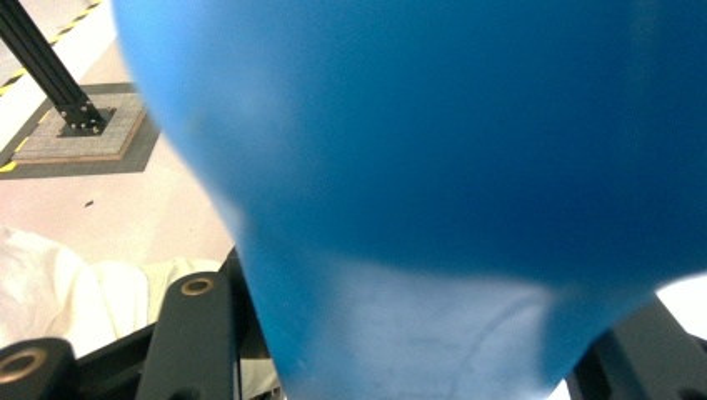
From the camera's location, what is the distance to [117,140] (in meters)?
1.638

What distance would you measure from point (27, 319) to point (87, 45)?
107.52 inches

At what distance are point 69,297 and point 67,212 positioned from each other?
131.8 cm

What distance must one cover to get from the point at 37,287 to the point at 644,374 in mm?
404

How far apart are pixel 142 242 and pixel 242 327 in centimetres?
137.7

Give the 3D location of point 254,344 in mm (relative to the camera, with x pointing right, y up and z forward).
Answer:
(-23, -33, 82)

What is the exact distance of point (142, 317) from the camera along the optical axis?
360 millimetres

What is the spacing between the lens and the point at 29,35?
60.90 inches

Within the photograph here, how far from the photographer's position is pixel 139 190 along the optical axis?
142.2cm

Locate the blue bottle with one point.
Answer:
[434,167]

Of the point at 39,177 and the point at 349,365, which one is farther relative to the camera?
the point at 39,177

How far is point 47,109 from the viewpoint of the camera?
6.031 ft

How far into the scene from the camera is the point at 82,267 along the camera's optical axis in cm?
37.0

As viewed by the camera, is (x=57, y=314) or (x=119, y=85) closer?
(x=57, y=314)

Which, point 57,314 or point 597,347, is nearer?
point 597,347

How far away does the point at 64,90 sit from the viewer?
1698 mm

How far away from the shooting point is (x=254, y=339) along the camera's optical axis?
0.270ft

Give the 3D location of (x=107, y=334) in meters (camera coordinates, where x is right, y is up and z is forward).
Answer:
(-0.229, -0.126, 0.335)
